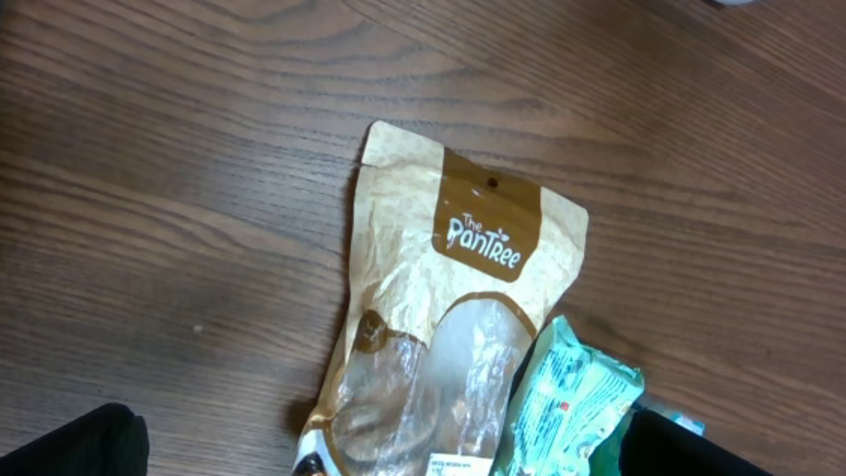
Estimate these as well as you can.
**Identify whether the brown pouch at (467, 235) is left or right of the gripper in the image.
A. right
B. left**
A

**Estimate the left/right move needed to align the gripper with the teal packet at (577, 393).
A. left 0.122 meters
B. right 0.122 meters**
B

**How far does the hand have to reach forward to get level with the teal packet at (577, 393)?
A. 0.160 meters
B. 0.241 meters**
A

